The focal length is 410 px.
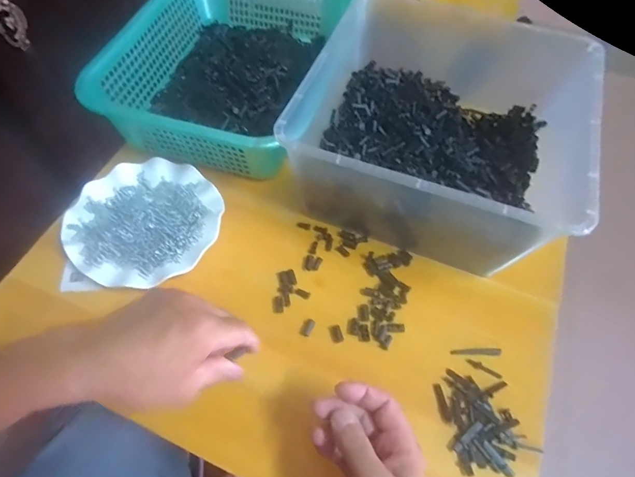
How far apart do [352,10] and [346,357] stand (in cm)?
42.2

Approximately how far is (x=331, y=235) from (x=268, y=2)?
0.455 m

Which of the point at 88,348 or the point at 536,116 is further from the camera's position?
the point at 536,116

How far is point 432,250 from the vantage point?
0.501 m

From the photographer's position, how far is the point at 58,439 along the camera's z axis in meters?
0.411

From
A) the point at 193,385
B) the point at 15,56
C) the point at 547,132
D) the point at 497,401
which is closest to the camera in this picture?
the point at 193,385

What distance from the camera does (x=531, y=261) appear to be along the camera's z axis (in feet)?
1.769

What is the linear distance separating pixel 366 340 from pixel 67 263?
35.4 centimetres

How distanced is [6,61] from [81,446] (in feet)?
1.937

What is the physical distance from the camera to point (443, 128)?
58.1 cm

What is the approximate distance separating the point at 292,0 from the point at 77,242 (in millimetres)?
526

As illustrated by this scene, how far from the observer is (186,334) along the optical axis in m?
0.279

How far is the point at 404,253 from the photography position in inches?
19.69

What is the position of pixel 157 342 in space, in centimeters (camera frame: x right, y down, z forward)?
(-11.2, 7.3, 27.2)

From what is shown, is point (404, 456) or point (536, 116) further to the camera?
point (536, 116)

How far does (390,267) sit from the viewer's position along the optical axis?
484 mm

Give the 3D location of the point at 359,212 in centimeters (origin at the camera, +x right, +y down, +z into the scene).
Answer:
(5.1, -3.2, 50.9)

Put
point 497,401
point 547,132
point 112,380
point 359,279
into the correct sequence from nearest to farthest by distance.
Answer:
1. point 112,380
2. point 497,401
3. point 359,279
4. point 547,132

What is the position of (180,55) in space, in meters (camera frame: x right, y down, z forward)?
(-0.227, -0.301, 0.660)

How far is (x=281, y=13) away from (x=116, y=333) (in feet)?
2.068

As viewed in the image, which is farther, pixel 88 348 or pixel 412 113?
pixel 412 113

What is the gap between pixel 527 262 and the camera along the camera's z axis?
54.2 cm

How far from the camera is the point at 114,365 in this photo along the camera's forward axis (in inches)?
10.29
